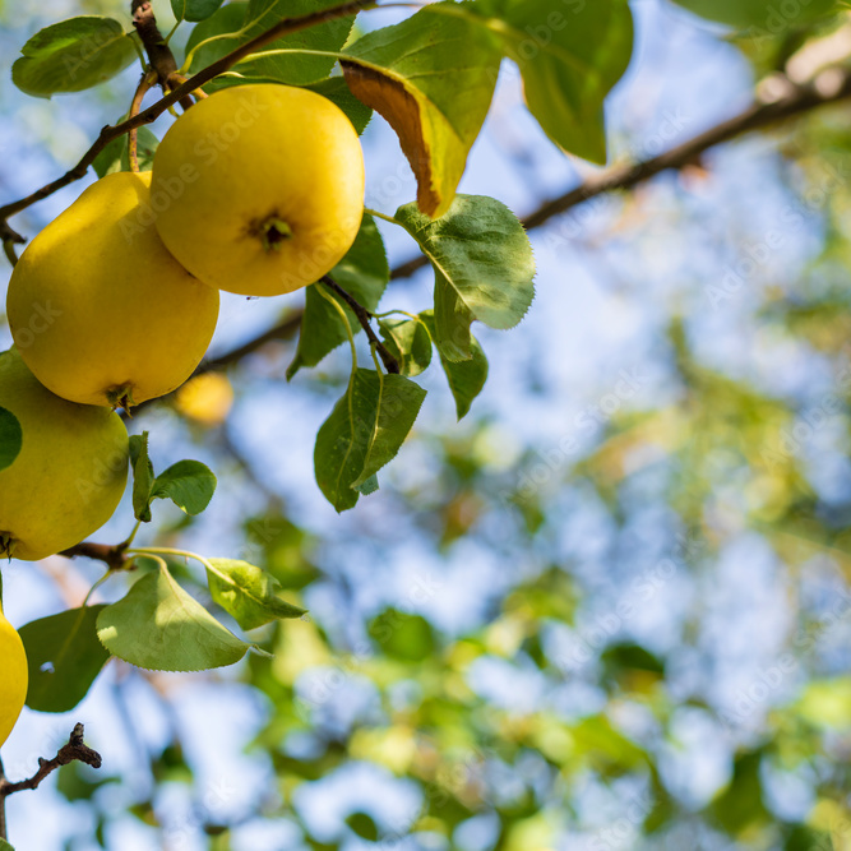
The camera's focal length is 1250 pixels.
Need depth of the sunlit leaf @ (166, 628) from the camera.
44.2 cm.
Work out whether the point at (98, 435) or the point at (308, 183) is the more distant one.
The point at (98, 435).
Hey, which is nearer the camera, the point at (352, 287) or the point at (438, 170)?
The point at (438, 170).
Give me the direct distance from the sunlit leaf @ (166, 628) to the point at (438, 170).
18.7 cm.
